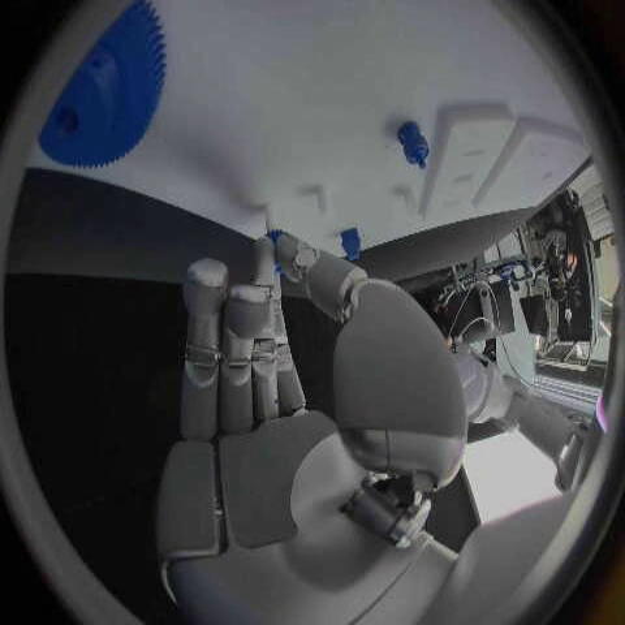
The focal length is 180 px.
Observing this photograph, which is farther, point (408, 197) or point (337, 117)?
point (408, 197)

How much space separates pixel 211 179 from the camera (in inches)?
3.43

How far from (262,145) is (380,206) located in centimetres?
12.0

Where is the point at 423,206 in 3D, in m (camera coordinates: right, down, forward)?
(0.121, -0.089, 0.147)

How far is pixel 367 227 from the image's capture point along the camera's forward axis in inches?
7.32

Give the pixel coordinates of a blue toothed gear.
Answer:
[104, 85]

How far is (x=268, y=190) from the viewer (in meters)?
0.111

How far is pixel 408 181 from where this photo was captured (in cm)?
11.5

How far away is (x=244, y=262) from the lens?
9.03 inches

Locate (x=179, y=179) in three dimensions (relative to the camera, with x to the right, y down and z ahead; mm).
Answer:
(-78, -64, 77)

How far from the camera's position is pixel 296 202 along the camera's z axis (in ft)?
0.426

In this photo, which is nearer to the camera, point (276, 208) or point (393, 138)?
point (393, 138)

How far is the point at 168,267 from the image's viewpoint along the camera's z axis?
0.178 meters

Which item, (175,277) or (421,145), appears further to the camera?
(175,277)

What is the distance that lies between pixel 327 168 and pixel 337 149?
0.015 metres

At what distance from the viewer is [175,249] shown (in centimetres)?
15.0

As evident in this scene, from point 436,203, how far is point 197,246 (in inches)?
9.95

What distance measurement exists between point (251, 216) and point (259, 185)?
3.3 centimetres
